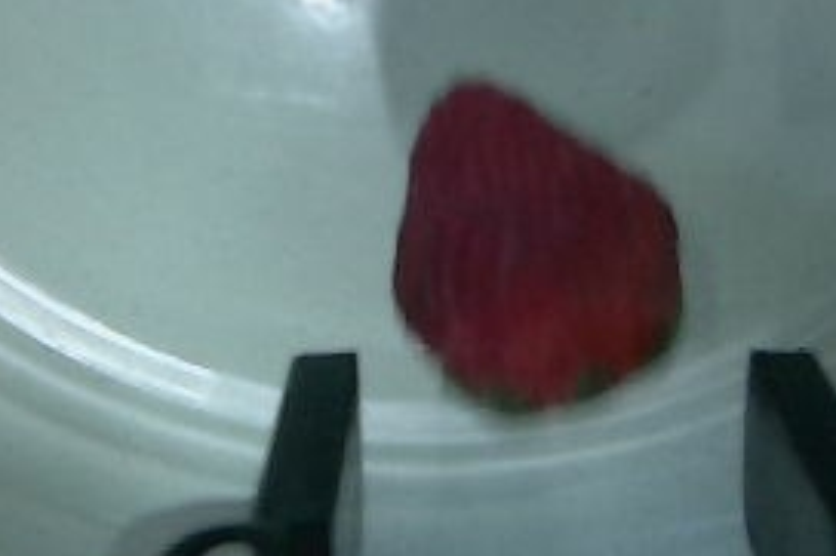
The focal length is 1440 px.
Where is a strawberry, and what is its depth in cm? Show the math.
Pixel: (536, 278)
Opposite edges: (410, 189), (657, 351)
Span in pixels = √((657 - 410)² + (351 - 189)²) = 295 px
Physical span ≈ 3.2 cm
Distance from the camera = focal length × physical span / span in pixels = 1440 × 3.2 / 295 = 15.6 cm
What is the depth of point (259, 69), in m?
0.166
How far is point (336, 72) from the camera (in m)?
0.166
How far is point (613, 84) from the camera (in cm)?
16.5
